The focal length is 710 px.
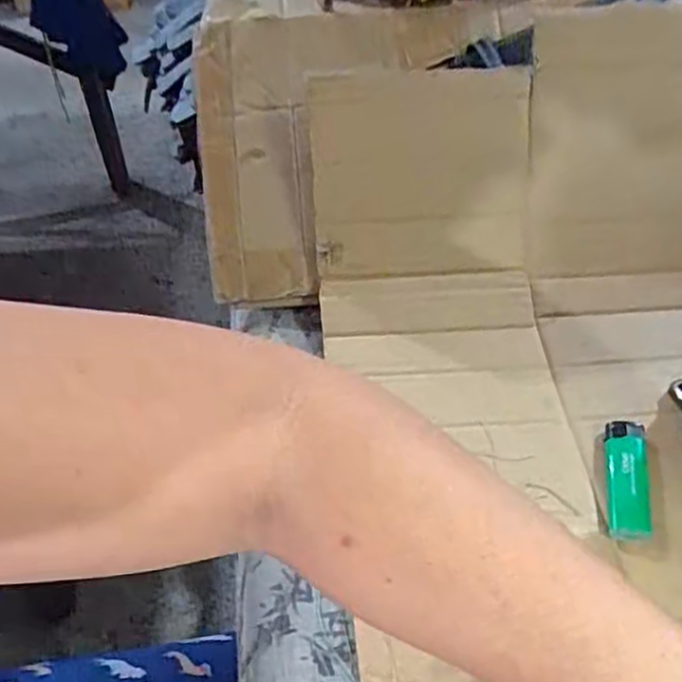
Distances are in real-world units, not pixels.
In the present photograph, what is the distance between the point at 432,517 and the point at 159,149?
7.426 feet

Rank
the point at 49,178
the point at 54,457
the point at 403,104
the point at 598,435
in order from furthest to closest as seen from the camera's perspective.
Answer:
1. the point at 49,178
2. the point at 403,104
3. the point at 598,435
4. the point at 54,457

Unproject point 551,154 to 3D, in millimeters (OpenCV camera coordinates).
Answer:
(147, -128, 514)

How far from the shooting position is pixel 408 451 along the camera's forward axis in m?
0.229

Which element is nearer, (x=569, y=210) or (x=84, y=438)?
(x=84, y=438)

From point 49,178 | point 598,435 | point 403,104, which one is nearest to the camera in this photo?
point 598,435

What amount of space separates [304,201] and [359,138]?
0.183 feet

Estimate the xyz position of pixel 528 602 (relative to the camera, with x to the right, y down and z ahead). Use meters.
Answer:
(0.058, 0.081, 0.212)

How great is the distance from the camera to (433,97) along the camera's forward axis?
0.502 m

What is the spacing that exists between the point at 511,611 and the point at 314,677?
0.152 m

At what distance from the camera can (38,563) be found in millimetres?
206

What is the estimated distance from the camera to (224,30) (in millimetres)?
565

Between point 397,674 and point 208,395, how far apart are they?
186mm

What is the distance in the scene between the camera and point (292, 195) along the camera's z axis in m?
0.512

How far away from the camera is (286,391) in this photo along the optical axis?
0.230m

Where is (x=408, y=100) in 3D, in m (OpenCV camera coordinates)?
(0.045, -0.160, 0.500)

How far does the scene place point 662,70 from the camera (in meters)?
0.505

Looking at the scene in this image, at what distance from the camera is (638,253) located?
1.706 feet

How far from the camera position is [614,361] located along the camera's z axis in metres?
0.481

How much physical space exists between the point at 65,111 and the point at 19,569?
251.8cm

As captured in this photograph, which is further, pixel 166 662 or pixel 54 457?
pixel 166 662

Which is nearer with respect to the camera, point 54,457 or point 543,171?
point 54,457

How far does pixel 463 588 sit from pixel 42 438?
13.1 cm
